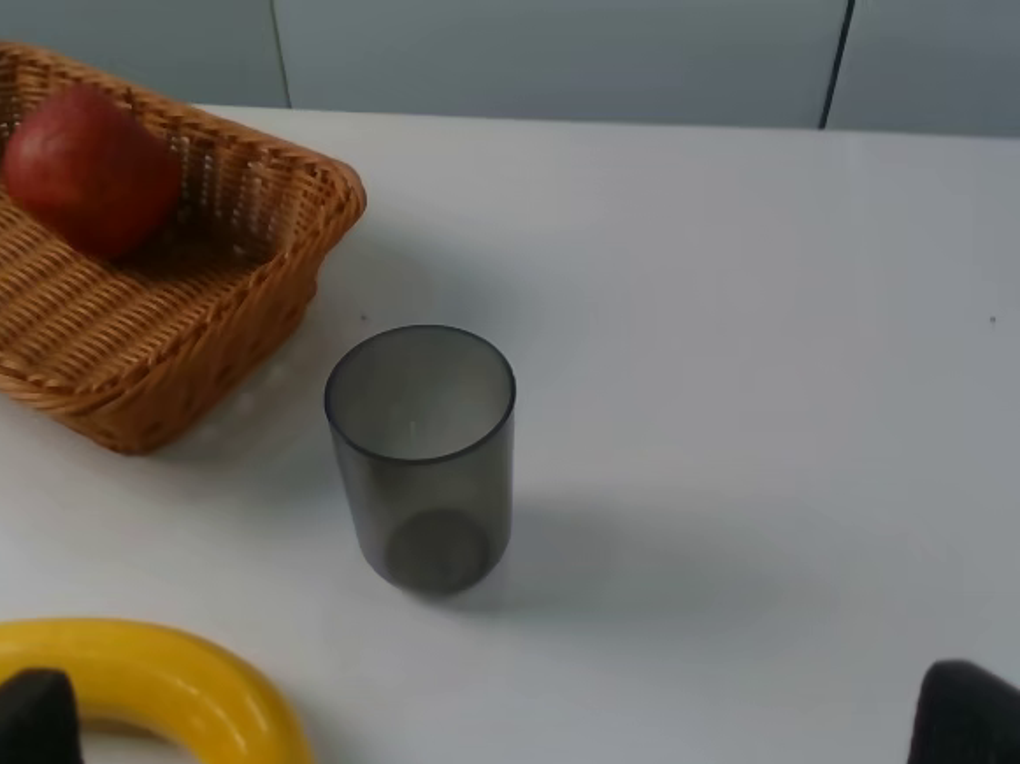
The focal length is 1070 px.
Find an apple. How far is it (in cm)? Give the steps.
Pixel: (85, 172)
Endpoints: (46, 227), (138, 119)
Span in pixels = sqrt((138 - 46)^2 + (227 - 119)^2) = 142 px
Real span: about 6.9 cm
Depth = focal length * real span / span in pixels = 1070 * 6.9 / 142 = 52.0 cm
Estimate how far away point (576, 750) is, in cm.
39.0
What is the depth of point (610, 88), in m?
0.743
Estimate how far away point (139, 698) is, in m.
0.367
